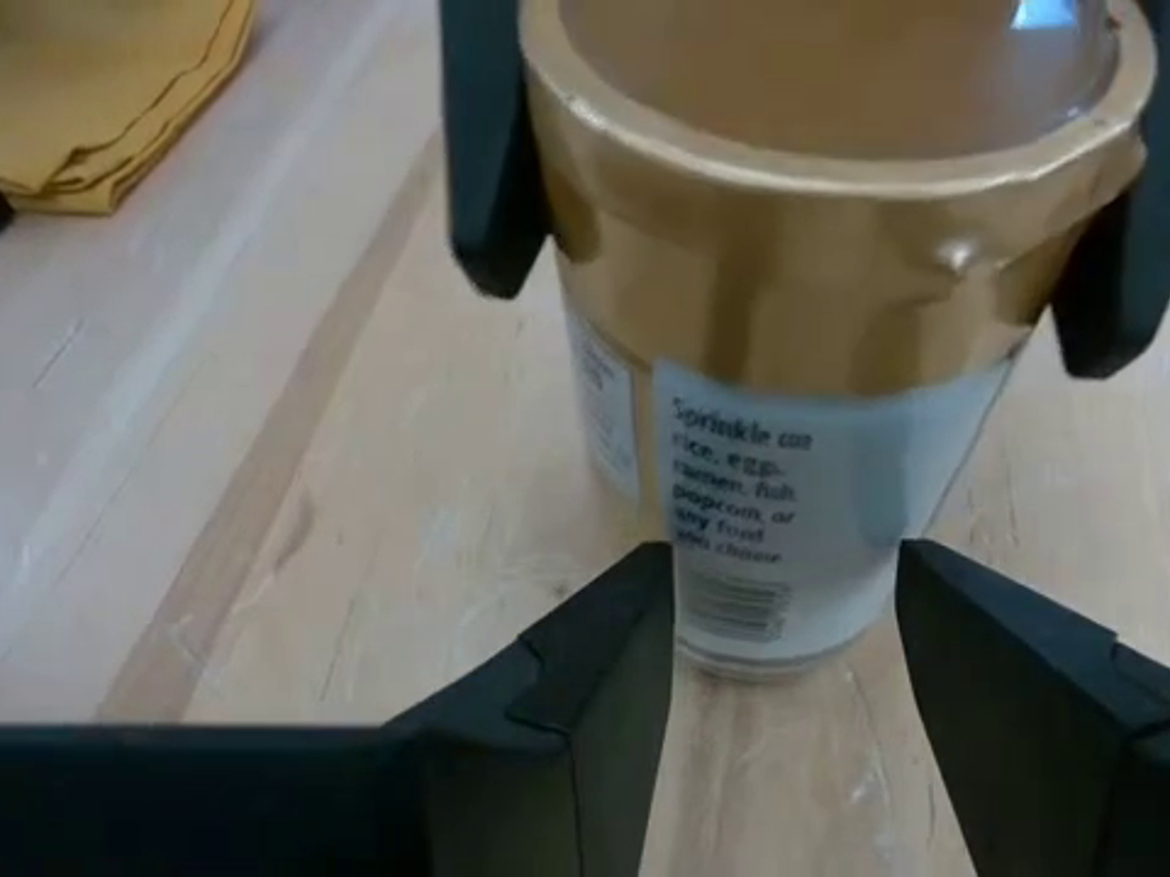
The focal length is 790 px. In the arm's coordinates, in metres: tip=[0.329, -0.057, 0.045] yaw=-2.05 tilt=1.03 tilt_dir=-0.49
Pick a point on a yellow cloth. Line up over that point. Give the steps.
Yellow cloth: at (67, 93)
Going straight down, the gripper lands at: (767, 584)
Error right in the picture: about -0.209 m
Error up in the picture: about 0.189 m
Picture right, in the arm's axes = (cos(yaw), sin(yaw)) = (cos(-2.05), sin(-2.05)) = (-0.461, -0.887)
Picture up, in the arm's axes = (-sin(yaw), cos(yaw)) = (0.887, -0.461)
Move = error right * picture right + error up * picture up = -0.209 * (-0.461, -0.887) + 0.189 * (0.887, -0.461) = (0.264, 0.098) m
Target = tip + move = (0.329, -0.057) + (0.264, 0.098) = (0.593, 0.041) m
Distance to move = sqrt(0.264^2 + 0.098^2) = 0.282 m
Lined up to begin with (within 0.02 m)? 0.282 >= 0.02, so no
